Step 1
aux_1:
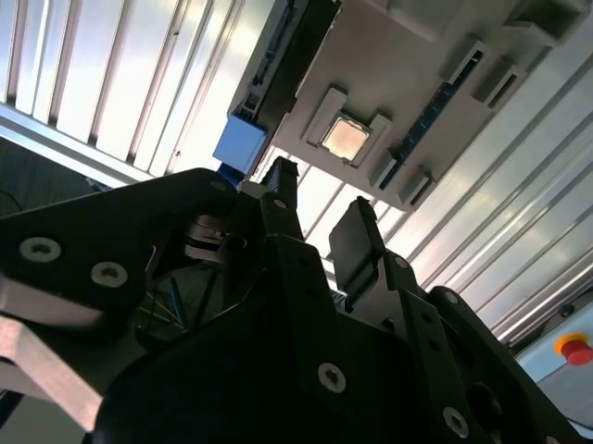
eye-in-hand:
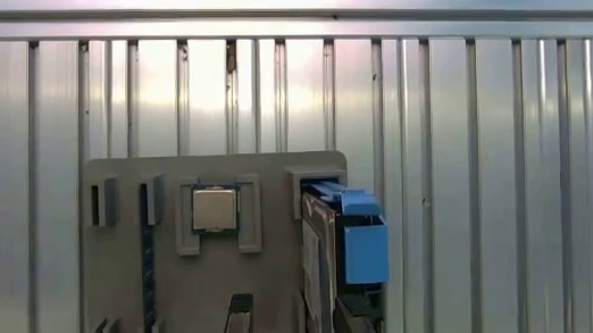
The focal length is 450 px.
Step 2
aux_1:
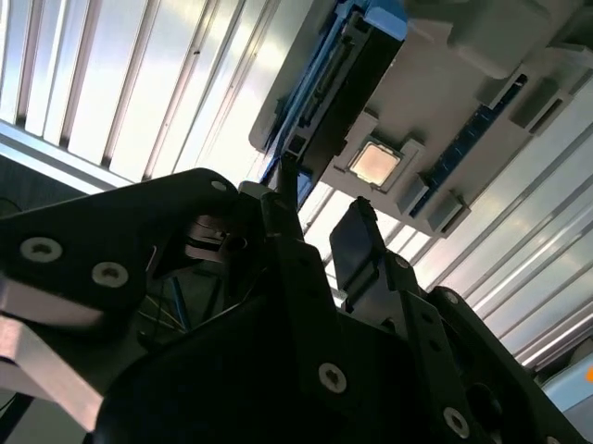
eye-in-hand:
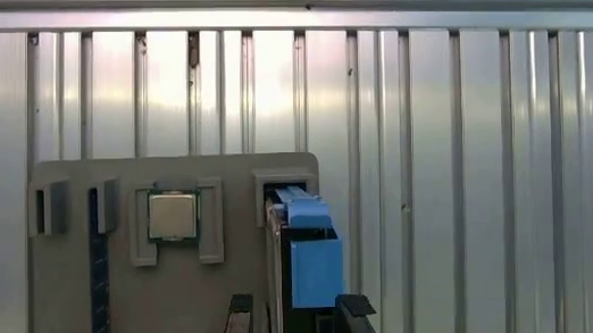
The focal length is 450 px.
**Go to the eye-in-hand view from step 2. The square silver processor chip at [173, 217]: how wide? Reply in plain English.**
The true width of the square silver processor chip at [173, 217] is 33 millimetres.

